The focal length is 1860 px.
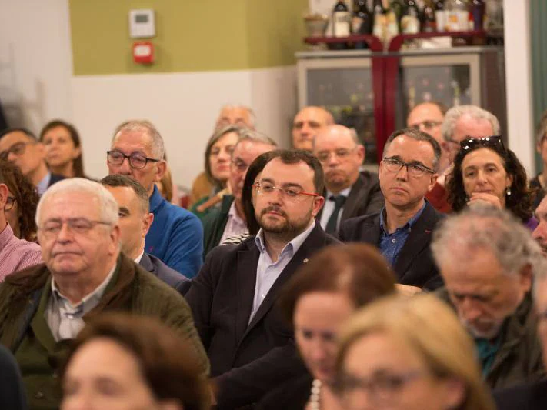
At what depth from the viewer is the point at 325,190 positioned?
8.99 meters

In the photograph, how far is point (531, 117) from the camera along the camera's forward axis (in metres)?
11.2

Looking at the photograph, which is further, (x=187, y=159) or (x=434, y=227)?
(x=187, y=159)

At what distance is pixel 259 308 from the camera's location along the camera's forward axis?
5.90 meters

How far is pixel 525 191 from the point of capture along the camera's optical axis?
7176 millimetres

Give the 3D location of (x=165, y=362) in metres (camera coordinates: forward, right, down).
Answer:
(3.26, -0.19, 0.28)

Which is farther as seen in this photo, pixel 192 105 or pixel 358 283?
pixel 192 105

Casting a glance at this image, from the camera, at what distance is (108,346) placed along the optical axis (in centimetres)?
328

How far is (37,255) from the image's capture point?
21.1ft

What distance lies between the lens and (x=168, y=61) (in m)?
12.0

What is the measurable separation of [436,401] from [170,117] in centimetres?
910

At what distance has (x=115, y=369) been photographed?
3.21 metres

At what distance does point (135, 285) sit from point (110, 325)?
1.79 metres

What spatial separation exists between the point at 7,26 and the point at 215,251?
697 centimetres

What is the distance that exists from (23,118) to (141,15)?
149 cm

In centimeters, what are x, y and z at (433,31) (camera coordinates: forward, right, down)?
(1253, 108, -117)

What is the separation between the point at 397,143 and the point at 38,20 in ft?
20.4

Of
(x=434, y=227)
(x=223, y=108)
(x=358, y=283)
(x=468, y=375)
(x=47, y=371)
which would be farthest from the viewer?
(x=223, y=108)

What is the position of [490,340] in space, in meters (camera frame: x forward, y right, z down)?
(4.48, 0.52, 0.33)

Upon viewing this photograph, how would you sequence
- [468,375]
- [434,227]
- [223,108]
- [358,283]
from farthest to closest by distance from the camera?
[223,108] > [434,227] > [358,283] > [468,375]

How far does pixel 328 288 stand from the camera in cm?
385

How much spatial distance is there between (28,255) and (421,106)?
4.85 meters

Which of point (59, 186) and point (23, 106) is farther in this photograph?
point (23, 106)
